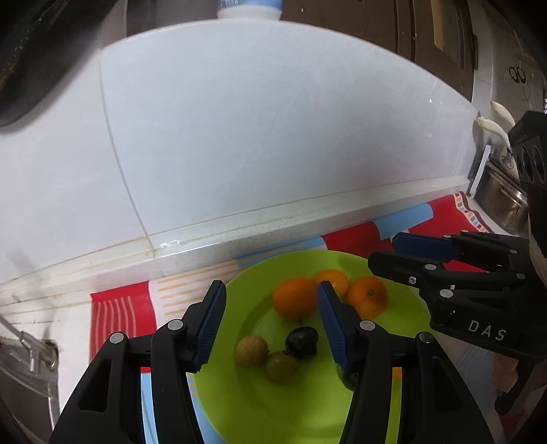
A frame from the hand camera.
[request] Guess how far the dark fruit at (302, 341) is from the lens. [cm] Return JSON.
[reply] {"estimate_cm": 14.4}
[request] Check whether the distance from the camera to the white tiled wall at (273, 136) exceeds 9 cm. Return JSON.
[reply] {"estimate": true}
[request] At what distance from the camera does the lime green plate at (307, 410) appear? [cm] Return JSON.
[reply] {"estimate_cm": 11.7}
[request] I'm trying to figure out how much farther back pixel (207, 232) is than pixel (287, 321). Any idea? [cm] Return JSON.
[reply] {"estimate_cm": 3.2}
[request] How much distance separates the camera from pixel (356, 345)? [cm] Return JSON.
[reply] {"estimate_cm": 7.1}
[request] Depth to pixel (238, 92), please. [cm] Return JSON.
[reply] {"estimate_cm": 13.6}
